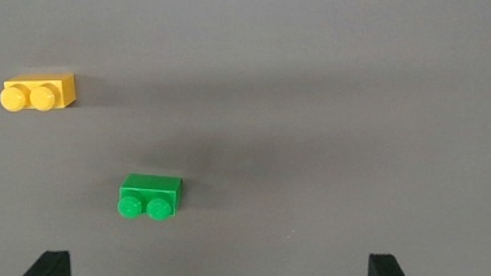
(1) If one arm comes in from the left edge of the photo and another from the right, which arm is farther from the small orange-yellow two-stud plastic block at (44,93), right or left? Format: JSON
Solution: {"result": "right"}
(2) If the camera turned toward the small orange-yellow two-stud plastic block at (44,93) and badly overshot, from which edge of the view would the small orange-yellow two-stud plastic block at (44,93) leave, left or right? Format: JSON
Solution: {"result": "right"}
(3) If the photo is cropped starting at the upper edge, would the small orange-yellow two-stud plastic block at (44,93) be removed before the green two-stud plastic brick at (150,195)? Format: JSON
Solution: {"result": "yes"}
